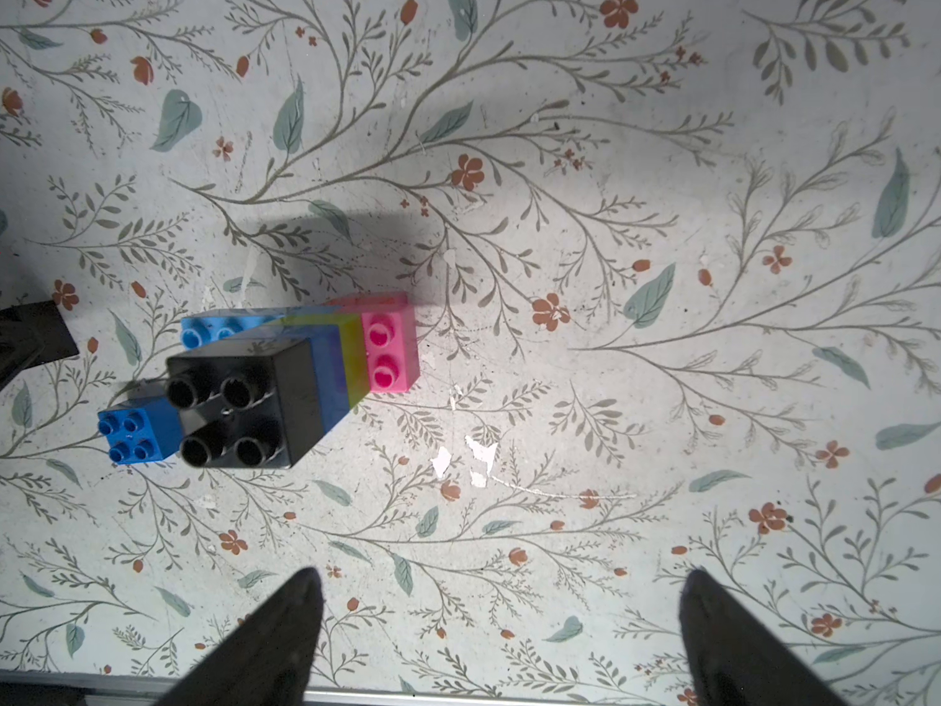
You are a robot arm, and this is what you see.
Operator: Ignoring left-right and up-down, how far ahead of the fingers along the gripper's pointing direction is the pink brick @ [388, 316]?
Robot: 3.6 in
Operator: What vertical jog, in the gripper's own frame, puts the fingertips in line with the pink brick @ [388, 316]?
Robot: 1.0 in up
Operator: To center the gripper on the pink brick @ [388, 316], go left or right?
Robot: left
